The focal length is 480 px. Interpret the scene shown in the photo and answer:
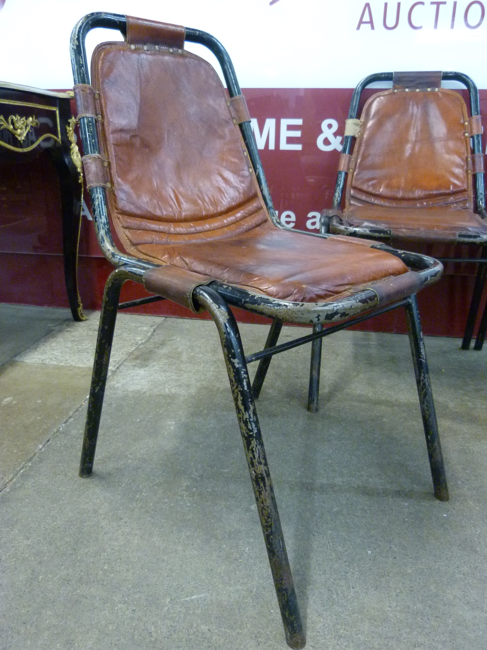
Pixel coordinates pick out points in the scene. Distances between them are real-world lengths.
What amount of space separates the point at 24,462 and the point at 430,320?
140 cm

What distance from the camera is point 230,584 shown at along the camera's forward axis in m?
0.77

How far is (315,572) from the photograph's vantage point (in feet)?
2.62

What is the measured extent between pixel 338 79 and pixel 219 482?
51.1 inches

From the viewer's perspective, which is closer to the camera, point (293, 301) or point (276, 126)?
point (293, 301)

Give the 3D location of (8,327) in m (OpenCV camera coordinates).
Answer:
(-0.88, 0.01, 1.81)

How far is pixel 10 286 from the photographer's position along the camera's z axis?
79.4 inches

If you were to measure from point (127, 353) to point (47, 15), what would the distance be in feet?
3.90

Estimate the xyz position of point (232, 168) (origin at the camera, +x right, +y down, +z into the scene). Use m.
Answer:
(-0.02, -0.34, 1.05)

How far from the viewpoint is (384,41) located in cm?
150

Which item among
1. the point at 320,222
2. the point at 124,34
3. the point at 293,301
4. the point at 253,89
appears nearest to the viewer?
the point at 293,301

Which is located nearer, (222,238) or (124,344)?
(222,238)

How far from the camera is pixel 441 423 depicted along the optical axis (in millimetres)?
1226

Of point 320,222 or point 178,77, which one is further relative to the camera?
point 320,222

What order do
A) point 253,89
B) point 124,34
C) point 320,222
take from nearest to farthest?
point 124,34 < point 320,222 < point 253,89

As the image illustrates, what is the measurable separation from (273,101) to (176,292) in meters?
1.18

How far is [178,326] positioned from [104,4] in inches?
44.0

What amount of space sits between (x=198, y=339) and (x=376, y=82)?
3.35 ft

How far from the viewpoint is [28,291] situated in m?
2.01

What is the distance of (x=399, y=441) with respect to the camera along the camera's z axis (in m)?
1.15

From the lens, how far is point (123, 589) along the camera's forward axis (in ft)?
2.50

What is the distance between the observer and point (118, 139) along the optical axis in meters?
0.89

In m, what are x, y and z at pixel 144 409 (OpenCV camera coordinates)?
(-0.26, 0.22, 1.27)
